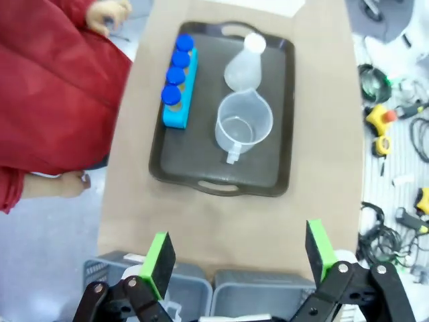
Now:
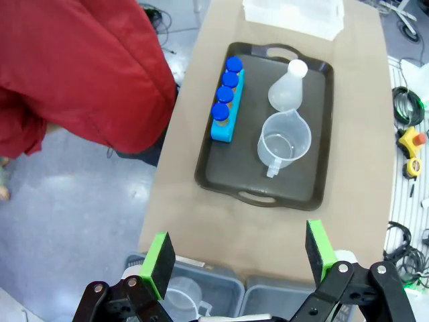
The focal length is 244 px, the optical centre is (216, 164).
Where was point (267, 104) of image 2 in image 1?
[223, 84]
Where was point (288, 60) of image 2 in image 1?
[244, 37]
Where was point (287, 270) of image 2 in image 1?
[258, 261]
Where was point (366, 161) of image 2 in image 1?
[334, 141]
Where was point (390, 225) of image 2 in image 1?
[362, 206]
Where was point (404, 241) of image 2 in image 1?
[378, 221]
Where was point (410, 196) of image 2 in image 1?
[381, 175]
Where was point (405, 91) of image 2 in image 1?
[371, 69]
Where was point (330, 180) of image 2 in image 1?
[295, 163]
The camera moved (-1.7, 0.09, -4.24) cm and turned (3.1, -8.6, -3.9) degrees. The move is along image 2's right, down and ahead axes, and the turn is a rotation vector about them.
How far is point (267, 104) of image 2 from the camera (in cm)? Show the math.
Match in image 1: (223, 84)
Lens distortion: small
Without the rotation = (223, 84) rotated by (-3.1, 8.6, 3.9) degrees = (265, 99)
Disparity in y = 99 - 104 = -5 px, too small to triangulate
Depth by eye: about 57.3 cm
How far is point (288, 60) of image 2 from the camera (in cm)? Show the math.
Match in image 1: (244, 37)
Lens distortion: too large to triangulate
Depth by eye: about 59.4 cm
